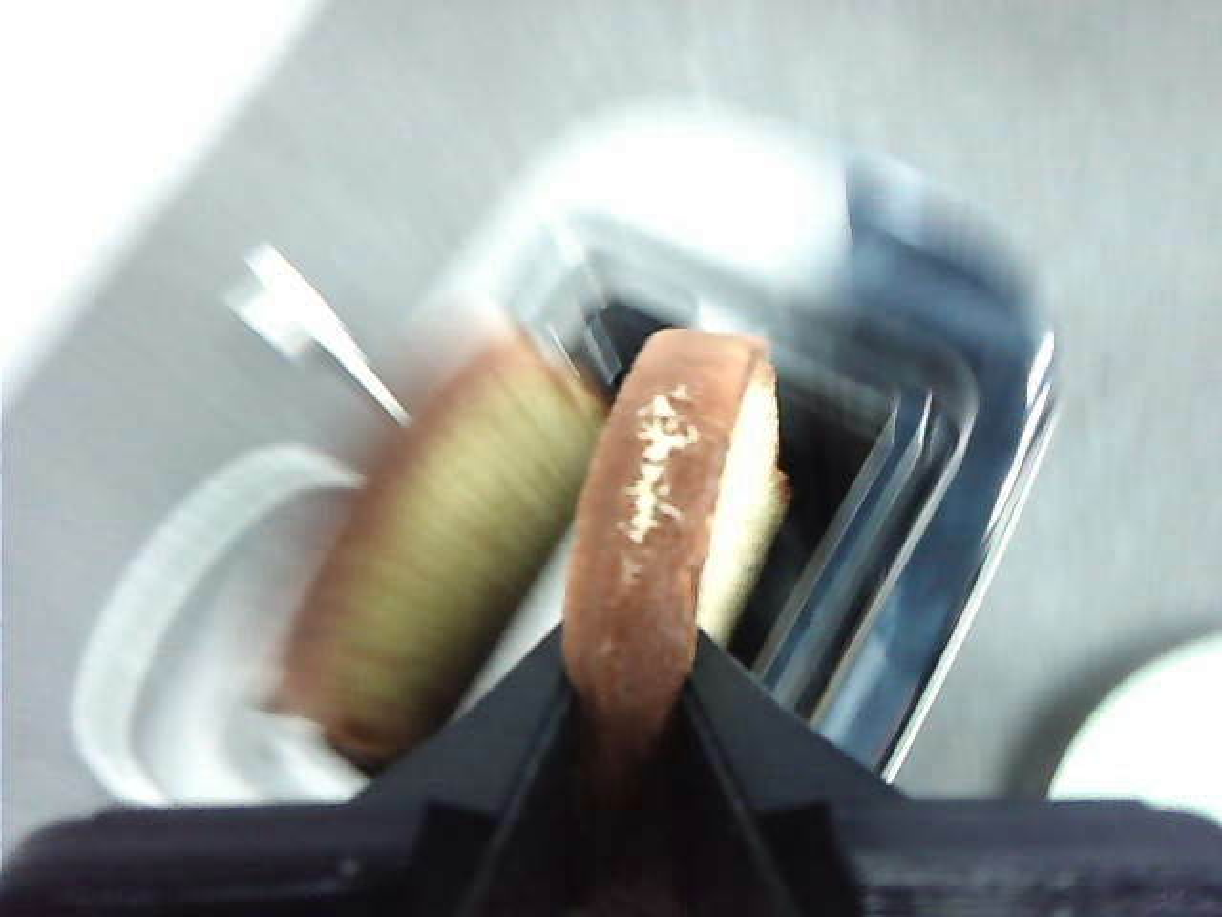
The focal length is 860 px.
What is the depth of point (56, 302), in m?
0.530
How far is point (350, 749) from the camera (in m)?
0.211
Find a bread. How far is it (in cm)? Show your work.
Pixel: (464, 507)
Edges: (325, 731), (551, 367)
Apparent size = √((551 - 325)² + (731 - 367)²) = 428 px
Actual size ≈ 10.1 cm
Distance = focal length · actual size / apparent size = 860 · 10.1 / 428 = 20.3 cm
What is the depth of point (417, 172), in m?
0.510
